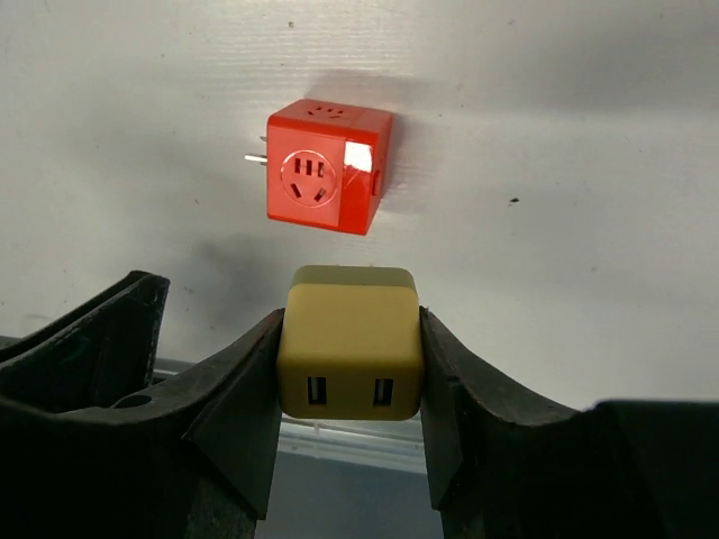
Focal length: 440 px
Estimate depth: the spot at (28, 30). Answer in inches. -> Around 11.1 inches.
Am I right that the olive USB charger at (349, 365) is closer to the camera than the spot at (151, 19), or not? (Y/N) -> Y
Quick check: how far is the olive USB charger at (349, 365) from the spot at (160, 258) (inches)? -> Estimated: 11.5 inches.
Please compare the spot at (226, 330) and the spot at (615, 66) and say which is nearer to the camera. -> The spot at (615, 66) sits closer.
